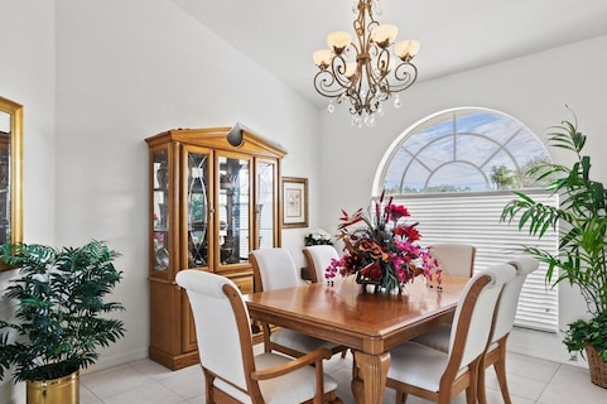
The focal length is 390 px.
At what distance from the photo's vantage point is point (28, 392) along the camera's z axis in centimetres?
218

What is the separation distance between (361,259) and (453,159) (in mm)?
2400

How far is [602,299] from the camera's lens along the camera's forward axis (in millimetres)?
3159

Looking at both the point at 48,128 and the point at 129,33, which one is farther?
the point at 129,33

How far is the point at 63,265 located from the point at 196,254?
121cm

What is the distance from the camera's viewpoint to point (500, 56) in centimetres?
382

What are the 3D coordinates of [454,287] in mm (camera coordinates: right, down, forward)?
(1038, 598, 2771)

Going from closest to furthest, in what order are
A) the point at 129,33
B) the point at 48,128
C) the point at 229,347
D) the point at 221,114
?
the point at 229,347 → the point at 48,128 → the point at 129,33 → the point at 221,114

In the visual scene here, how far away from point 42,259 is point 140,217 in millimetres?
1139

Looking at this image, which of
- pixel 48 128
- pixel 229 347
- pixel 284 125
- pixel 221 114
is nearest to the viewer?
pixel 229 347

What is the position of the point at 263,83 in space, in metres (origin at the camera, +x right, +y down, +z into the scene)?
(-0.49, -1.36, 4.54)

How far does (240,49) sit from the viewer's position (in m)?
4.22

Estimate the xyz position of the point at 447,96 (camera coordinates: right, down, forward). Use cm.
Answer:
(148, -109, 426)

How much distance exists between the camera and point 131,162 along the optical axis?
3.30m

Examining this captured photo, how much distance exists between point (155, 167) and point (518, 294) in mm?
2904

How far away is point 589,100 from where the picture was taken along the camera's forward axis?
3471 millimetres

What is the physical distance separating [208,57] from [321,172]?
6.80 feet

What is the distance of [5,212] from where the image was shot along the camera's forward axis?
7.46 feet

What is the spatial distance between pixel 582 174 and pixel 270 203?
104 inches

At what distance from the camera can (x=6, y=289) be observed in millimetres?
2222

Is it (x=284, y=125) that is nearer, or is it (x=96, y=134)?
(x=96, y=134)

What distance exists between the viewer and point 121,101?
326cm

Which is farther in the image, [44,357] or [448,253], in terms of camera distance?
[448,253]
